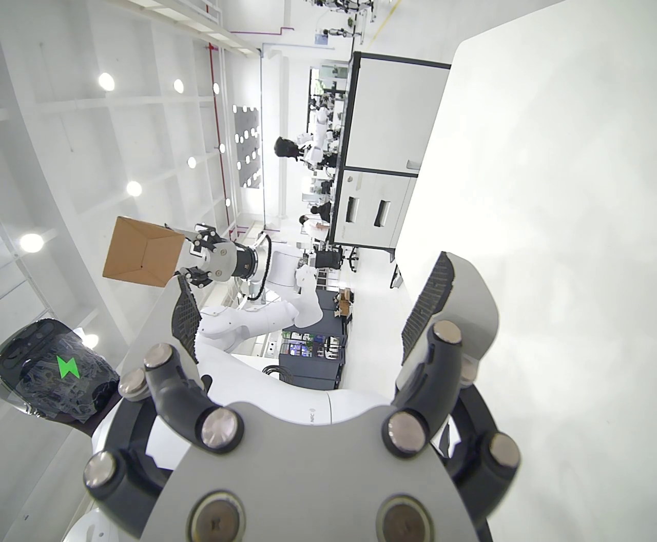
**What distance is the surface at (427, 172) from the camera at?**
2.1 feet

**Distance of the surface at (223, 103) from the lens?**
17.4 feet

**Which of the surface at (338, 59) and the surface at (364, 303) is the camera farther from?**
the surface at (338, 59)

